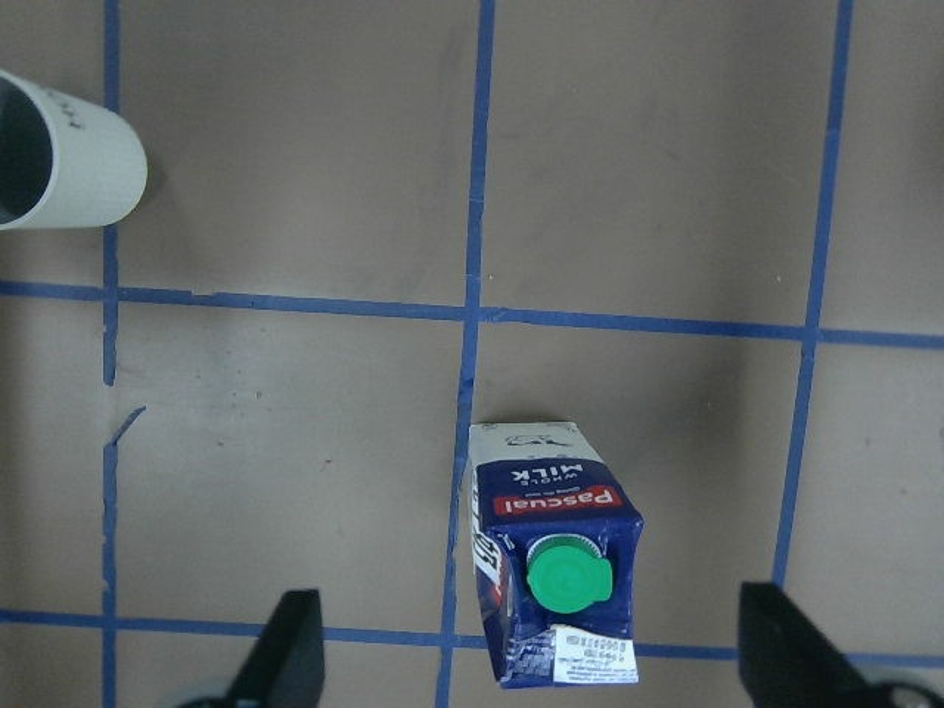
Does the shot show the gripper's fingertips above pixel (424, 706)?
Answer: Yes.
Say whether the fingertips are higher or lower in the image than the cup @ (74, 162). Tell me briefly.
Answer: In the image, the fingertips appear lower than the cup @ (74, 162).
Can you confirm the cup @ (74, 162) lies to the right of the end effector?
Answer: No.
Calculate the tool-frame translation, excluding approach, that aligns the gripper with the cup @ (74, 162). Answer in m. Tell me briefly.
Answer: The gripper should go 0.227 m left and 0.141 m up.
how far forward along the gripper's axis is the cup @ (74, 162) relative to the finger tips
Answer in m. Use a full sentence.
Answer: Measured along the approach axis, the fingertips are short of the cup @ (74, 162) by 0.217 m.
